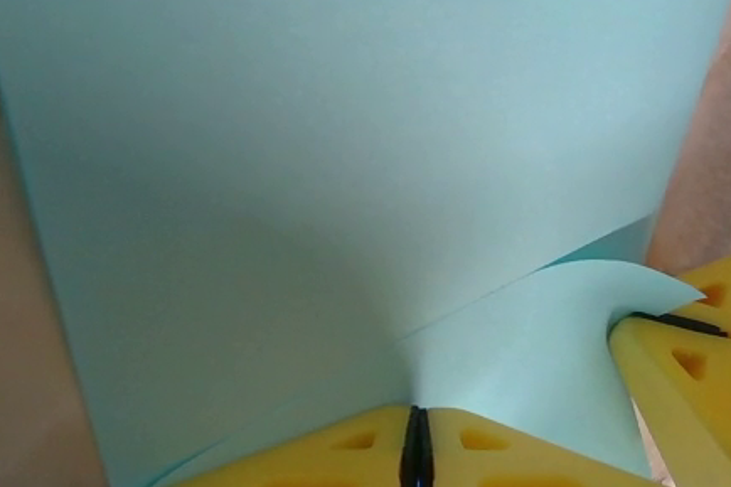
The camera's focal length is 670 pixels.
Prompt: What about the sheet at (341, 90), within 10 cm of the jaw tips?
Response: yes

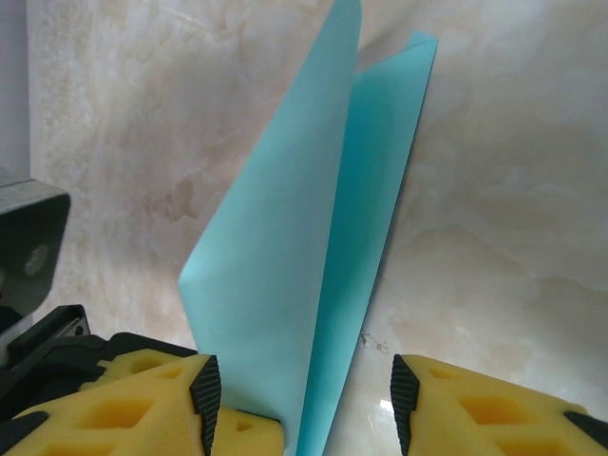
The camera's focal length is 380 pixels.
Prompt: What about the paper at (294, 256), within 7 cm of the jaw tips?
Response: yes

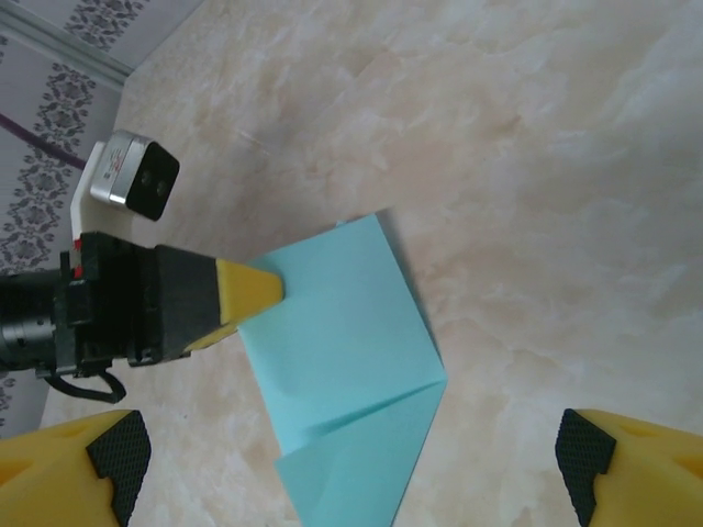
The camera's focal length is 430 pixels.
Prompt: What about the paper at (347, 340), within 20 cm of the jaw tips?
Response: yes

